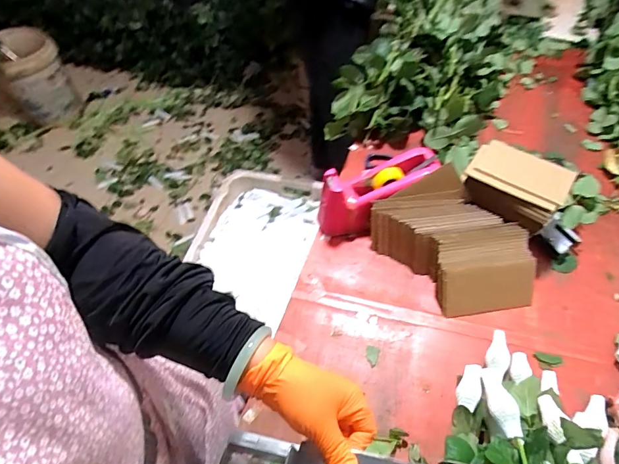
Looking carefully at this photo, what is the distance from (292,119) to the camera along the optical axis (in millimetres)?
2025

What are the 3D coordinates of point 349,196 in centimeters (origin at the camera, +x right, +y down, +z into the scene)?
(6.8, -5.5, 63.4)

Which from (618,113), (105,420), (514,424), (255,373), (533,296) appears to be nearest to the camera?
(105,420)

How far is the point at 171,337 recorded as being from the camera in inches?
13.93

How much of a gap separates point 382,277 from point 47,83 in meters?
1.916

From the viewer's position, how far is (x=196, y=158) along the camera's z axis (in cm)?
190.6

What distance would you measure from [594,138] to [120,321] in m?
0.891

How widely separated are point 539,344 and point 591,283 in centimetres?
14.6

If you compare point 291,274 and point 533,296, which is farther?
point 291,274

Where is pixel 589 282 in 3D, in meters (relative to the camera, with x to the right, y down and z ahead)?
(0.445, 0.081, 0.572)

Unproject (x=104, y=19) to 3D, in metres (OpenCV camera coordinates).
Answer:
(-0.928, -0.973, 2.021)

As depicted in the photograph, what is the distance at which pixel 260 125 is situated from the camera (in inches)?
79.67

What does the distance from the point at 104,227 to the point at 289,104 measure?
1.872 metres

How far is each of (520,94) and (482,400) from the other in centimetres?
72.7

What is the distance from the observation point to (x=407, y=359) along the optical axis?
1.752 ft

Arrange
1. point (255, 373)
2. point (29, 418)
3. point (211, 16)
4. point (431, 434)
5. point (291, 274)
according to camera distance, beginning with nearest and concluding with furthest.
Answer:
point (29, 418)
point (255, 373)
point (431, 434)
point (291, 274)
point (211, 16)

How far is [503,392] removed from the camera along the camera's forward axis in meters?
0.429

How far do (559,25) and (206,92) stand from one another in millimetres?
1640

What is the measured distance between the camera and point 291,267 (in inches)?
47.79

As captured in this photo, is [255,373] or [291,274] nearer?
[255,373]

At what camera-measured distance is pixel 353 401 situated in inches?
13.93

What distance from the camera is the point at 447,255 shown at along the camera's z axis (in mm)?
559

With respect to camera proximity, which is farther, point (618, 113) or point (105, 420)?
point (618, 113)
